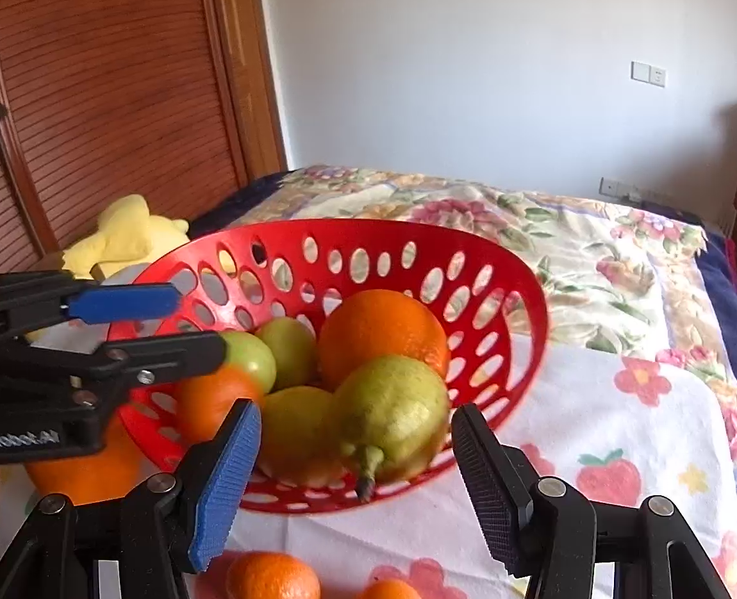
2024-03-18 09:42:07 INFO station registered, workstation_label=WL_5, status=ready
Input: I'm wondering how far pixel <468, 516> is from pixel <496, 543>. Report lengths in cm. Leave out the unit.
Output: 14
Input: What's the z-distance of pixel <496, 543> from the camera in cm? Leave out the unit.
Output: 7
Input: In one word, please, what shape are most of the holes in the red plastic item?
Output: Oval
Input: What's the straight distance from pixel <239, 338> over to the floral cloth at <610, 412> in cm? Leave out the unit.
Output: 26
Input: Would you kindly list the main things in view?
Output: Fruit, basket, black grippers, bed, yellow plush toy
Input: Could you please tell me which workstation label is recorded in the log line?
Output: The recorded workstation label is WL_5.
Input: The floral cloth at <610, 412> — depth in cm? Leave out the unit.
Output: 24
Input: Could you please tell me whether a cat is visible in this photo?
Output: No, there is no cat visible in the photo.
